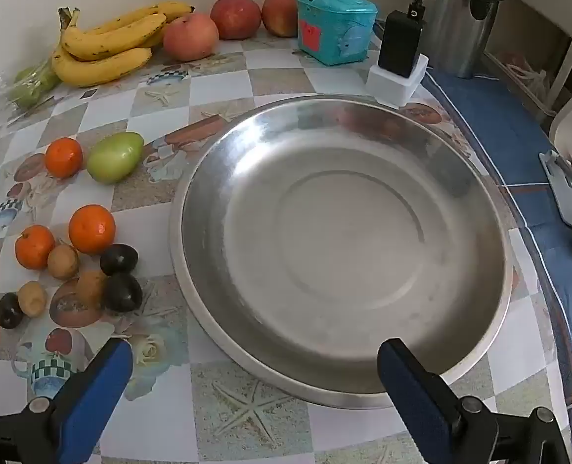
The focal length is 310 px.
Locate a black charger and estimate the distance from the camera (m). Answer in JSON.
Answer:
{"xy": [400, 44], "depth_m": 0.253}

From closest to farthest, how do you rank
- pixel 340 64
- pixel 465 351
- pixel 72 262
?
pixel 465 351 < pixel 72 262 < pixel 340 64

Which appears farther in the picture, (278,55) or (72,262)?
(278,55)

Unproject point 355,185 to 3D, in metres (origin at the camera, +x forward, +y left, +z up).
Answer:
(0.237, -0.056, 0.037)

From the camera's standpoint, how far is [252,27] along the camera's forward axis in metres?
0.365

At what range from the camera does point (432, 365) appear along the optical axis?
0.484 ft

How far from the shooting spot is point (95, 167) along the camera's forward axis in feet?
0.684

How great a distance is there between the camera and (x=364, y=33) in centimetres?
30.7

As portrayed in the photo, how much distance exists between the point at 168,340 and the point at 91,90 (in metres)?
0.360

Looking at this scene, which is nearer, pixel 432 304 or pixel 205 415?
pixel 205 415

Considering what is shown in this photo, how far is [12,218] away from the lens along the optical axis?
21.6cm

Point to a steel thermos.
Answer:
[449, 27]

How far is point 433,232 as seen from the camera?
0.217 metres

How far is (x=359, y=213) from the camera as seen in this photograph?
0.224 metres

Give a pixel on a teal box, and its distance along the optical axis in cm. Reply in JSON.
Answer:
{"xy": [336, 26], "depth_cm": 28.8}

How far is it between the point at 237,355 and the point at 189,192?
0.360ft

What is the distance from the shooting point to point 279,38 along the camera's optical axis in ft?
1.258

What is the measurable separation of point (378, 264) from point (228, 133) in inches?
5.70

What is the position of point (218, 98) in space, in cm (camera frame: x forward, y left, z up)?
(29.2, 6.7, 14.1)

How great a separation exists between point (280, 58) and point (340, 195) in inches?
8.89
